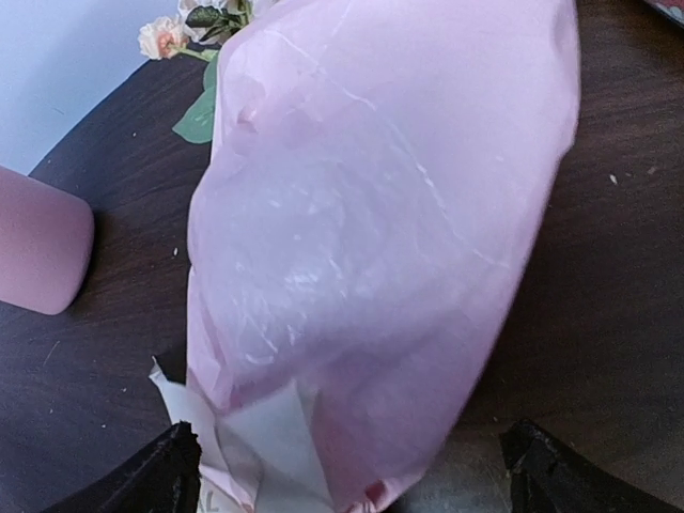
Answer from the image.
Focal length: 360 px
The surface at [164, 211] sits twenty-five centimetres from the camera.
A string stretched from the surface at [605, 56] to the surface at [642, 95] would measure three centimetres.
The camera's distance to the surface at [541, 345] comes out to thirteen centimetres.
